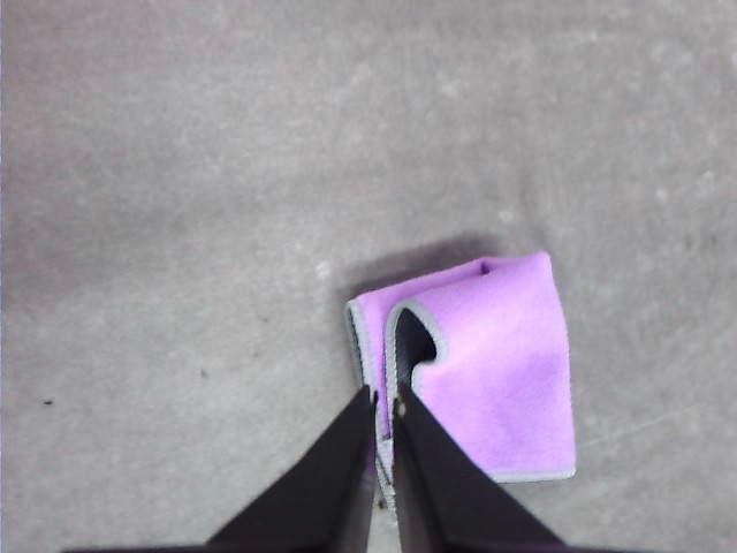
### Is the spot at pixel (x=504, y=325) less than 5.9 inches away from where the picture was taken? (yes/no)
no

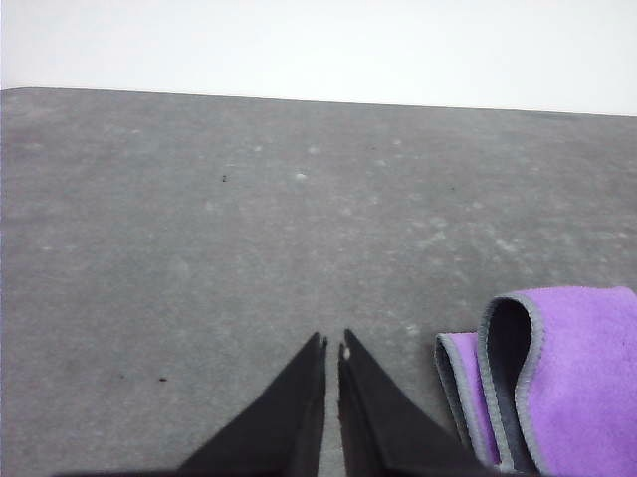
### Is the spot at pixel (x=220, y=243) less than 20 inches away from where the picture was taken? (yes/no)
yes

